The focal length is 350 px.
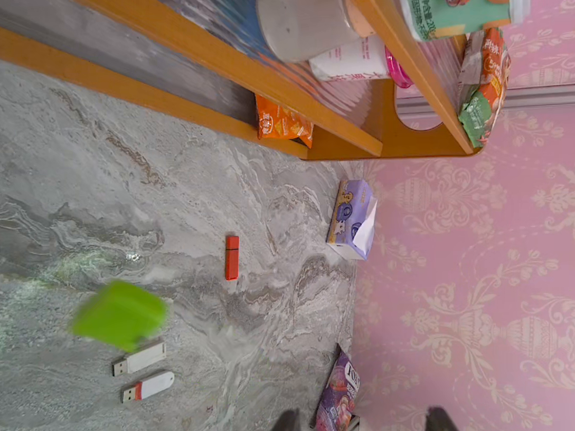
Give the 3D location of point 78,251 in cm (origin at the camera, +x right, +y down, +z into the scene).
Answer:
(-18.0, 3.1, 36.6)

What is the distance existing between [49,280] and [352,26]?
1.048ft

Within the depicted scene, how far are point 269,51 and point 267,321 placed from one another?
1.268 feet

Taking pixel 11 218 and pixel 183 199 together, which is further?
pixel 183 199

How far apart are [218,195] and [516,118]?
64.5cm

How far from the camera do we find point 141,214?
411mm

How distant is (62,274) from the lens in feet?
1.171

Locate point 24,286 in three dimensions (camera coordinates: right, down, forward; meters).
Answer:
(-0.203, 0.054, 0.336)

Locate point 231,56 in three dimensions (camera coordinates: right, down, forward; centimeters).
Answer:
(-3.8, -11.1, 28.2)

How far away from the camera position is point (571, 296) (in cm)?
60.8

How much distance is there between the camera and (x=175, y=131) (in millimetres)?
439

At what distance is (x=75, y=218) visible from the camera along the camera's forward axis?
0.363 meters

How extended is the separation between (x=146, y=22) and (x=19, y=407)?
300 mm

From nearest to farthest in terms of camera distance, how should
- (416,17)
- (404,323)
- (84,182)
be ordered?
1. (416,17)
2. (84,182)
3. (404,323)

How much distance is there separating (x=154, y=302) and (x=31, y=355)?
0.107m

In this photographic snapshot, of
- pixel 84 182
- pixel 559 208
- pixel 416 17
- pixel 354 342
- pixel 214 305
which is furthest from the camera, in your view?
pixel 354 342

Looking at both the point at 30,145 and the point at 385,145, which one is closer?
the point at 30,145

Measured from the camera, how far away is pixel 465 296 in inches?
28.78

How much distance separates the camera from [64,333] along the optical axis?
359 millimetres

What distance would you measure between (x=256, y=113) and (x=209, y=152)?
0.251ft

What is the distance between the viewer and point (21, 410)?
336 mm

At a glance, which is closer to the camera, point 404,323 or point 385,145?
point 385,145

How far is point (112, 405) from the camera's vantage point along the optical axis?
392mm
